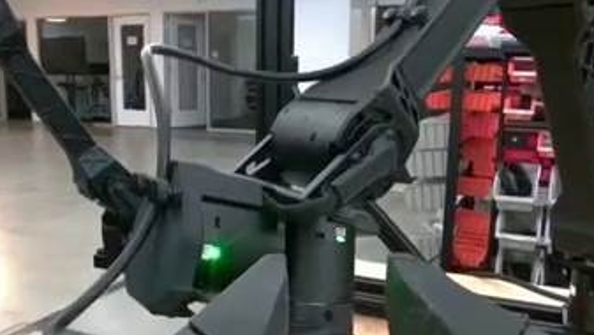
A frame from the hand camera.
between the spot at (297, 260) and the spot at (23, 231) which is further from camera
spot at (23, 231)

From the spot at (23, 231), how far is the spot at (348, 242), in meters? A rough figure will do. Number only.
4.2

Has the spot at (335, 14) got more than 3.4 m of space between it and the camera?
yes

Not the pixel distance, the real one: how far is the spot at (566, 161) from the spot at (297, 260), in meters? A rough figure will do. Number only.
0.3

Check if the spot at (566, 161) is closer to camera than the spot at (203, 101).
yes

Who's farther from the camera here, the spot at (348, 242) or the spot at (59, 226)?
spot at (59, 226)

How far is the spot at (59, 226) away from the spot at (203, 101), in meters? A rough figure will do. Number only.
2.1

